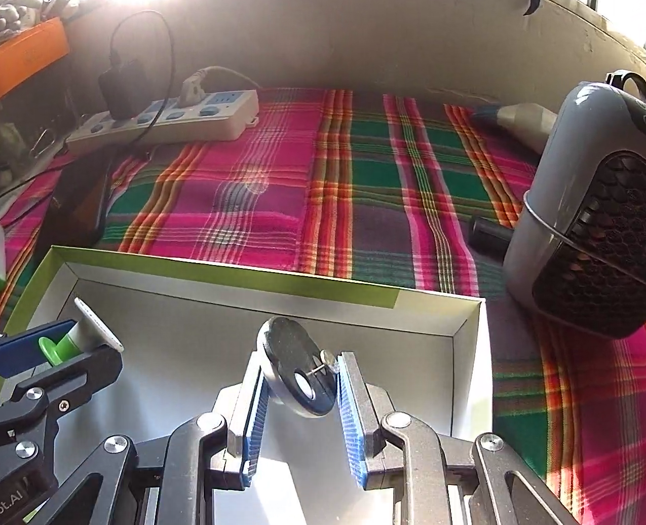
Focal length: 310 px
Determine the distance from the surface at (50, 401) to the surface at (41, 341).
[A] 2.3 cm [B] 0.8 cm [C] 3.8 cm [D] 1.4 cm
[C] 3.8 cm
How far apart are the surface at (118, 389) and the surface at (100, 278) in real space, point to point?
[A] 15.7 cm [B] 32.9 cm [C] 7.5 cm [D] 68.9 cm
[C] 7.5 cm
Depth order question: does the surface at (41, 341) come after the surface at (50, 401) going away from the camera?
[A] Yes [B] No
[A] Yes
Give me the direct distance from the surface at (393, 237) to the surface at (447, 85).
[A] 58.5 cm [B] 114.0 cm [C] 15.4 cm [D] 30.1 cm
[D] 30.1 cm
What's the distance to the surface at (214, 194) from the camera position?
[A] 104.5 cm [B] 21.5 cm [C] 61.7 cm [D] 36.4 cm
[B] 21.5 cm
